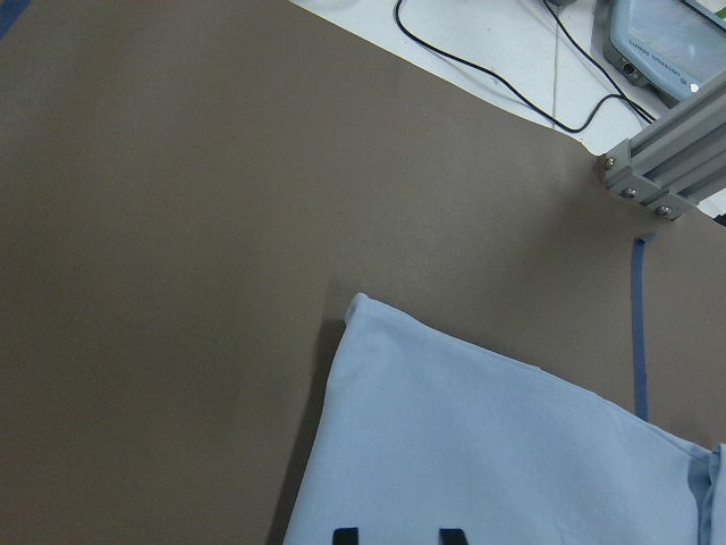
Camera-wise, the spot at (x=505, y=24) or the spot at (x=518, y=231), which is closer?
the spot at (x=518, y=231)
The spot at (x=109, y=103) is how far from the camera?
about 25.8 cm
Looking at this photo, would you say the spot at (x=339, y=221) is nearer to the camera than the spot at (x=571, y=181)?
yes
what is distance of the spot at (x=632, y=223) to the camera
about 38.0 cm
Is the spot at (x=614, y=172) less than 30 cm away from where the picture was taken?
no
